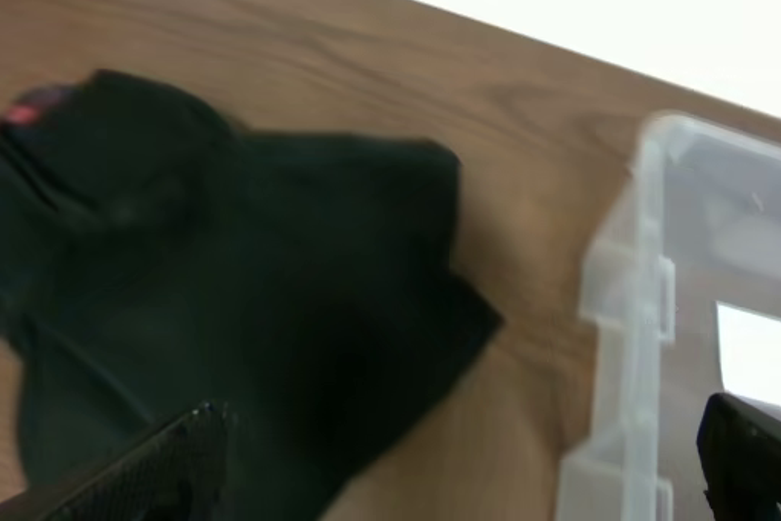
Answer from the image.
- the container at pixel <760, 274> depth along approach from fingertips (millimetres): 283
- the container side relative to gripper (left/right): right
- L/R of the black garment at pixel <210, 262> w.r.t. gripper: left
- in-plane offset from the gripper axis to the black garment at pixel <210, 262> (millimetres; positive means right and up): -121, -44
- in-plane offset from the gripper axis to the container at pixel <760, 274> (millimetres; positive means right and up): 253, -125
